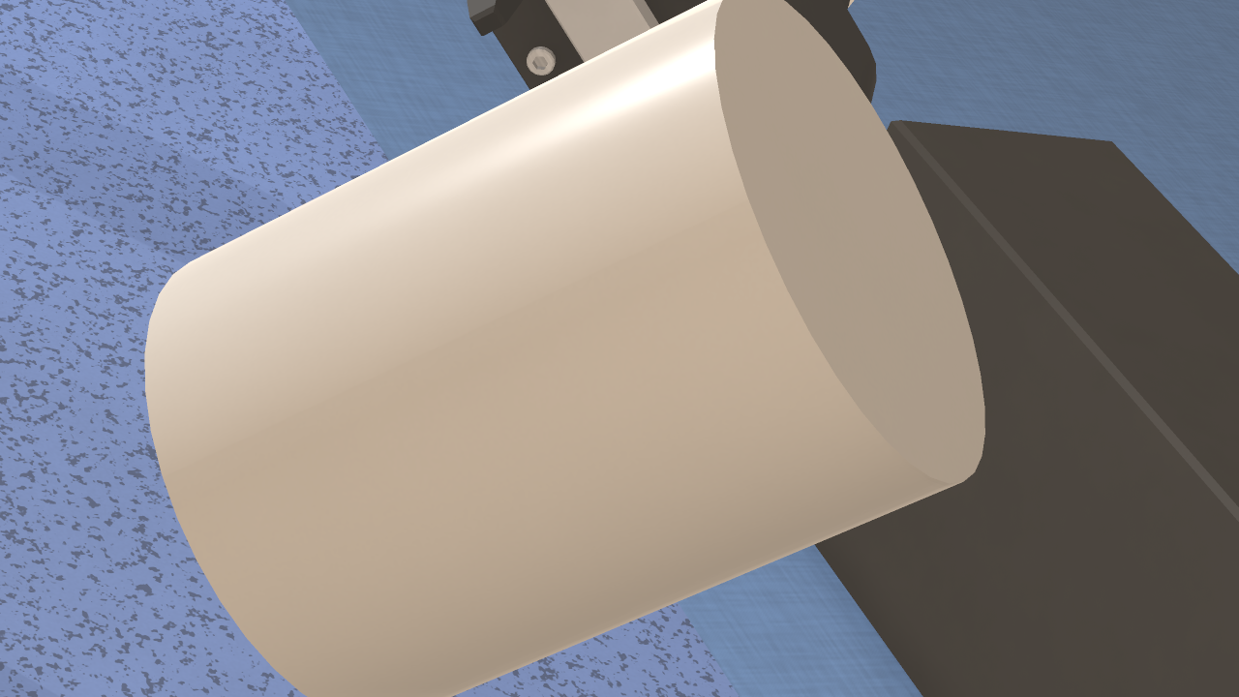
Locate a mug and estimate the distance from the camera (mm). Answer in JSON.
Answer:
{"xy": [564, 364], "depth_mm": 404}

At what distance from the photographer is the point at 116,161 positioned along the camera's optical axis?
0.656 meters

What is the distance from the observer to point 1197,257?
204.8 cm

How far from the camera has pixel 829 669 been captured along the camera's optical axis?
6.559ft

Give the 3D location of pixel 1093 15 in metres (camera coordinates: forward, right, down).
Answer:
(3.174, 0.495, -0.348)

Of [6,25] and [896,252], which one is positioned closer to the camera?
[896,252]

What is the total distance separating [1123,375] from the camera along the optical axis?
1.862 m

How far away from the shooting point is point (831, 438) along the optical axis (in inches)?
15.79

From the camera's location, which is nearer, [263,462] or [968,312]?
[263,462]

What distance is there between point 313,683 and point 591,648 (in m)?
0.142

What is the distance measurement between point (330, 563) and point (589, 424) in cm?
4.5

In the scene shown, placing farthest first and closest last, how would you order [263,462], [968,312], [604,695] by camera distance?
[968,312] > [604,695] > [263,462]

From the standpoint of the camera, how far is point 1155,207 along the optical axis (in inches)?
82.34

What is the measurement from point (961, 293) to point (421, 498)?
62.79 inches

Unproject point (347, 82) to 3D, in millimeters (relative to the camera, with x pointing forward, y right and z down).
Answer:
(2437, -218, -213)

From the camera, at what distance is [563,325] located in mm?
403

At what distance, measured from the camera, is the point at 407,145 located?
7.829ft

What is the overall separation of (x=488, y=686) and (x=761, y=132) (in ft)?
0.572
